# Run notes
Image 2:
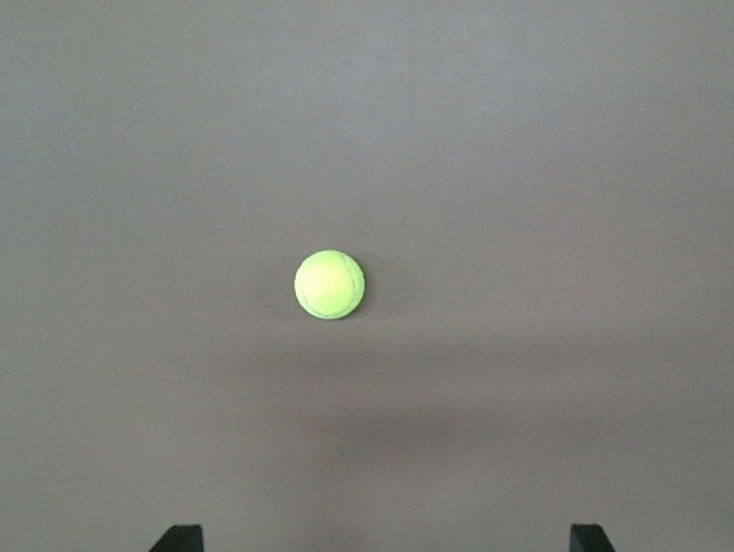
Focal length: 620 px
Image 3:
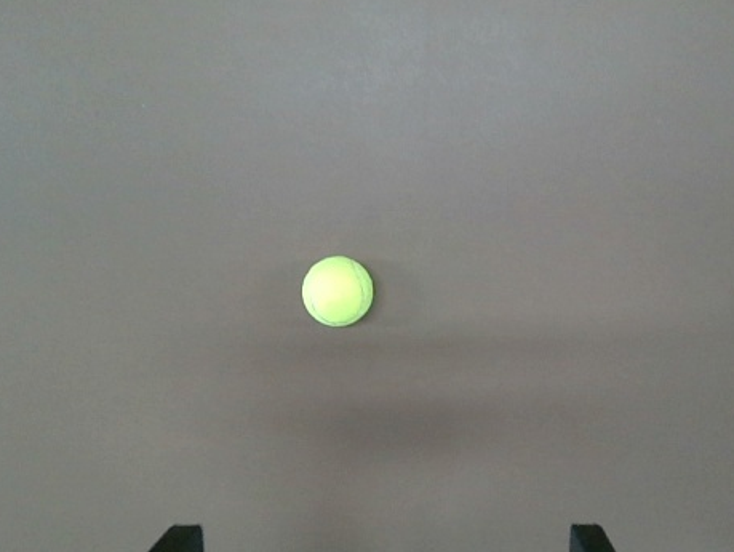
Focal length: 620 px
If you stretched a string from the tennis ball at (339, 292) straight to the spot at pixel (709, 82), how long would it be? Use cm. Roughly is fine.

Around 40 cm

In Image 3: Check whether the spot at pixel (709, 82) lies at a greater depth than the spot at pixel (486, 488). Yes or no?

No

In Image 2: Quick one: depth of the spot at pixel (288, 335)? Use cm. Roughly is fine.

Around 65 cm

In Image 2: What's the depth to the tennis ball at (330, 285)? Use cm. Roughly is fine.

Around 59 cm

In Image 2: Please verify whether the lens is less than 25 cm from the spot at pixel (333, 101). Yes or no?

No

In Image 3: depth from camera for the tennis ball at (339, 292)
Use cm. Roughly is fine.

Around 58 cm

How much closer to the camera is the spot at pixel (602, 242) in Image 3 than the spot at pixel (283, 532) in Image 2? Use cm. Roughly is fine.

10 cm

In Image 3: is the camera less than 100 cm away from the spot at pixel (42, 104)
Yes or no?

Yes

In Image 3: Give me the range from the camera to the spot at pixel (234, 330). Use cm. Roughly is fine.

Around 65 cm

